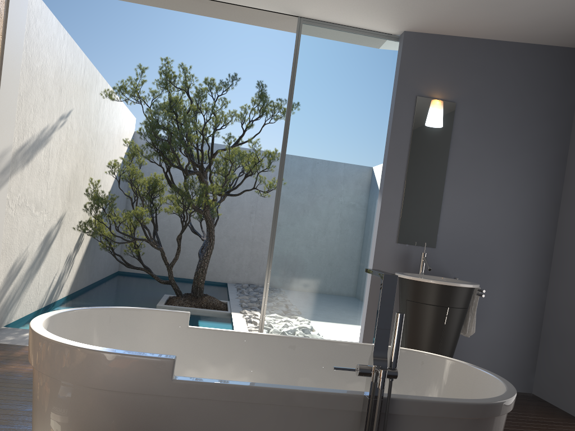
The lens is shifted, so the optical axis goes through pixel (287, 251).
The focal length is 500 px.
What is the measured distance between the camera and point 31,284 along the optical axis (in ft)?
16.9

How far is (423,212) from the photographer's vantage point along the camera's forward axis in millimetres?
4312

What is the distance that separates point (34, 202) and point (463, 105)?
13.7ft

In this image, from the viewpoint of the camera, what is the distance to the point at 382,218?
14.0 ft

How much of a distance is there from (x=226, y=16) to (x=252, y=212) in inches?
231

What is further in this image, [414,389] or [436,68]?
[436,68]

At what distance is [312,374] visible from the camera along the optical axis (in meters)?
2.64

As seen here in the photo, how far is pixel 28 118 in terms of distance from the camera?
4.54 m

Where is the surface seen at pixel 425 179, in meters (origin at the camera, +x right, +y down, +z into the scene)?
(1.20, -0.63, 4.30)

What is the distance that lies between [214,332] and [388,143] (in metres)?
2.50

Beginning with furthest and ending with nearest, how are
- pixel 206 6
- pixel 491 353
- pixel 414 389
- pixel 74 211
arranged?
1. pixel 74 211
2. pixel 491 353
3. pixel 206 6
4. pixel 414 389

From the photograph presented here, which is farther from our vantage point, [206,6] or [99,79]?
[99,79]

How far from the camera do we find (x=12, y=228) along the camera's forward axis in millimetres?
4475

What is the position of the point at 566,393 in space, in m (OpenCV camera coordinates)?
(2.33, 1.19, 4.14)

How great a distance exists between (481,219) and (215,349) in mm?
2890

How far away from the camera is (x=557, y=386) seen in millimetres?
4252

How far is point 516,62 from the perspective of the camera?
172 inches

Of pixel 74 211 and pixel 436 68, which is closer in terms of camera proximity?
pixel 436 68

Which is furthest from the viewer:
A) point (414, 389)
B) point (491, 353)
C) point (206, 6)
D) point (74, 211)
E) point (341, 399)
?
point (74, 211)

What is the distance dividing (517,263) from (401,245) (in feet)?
3.62

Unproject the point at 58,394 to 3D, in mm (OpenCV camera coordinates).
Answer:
(-808, 504, 1753)

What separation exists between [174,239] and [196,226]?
0.52m

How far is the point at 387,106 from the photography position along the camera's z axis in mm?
4343
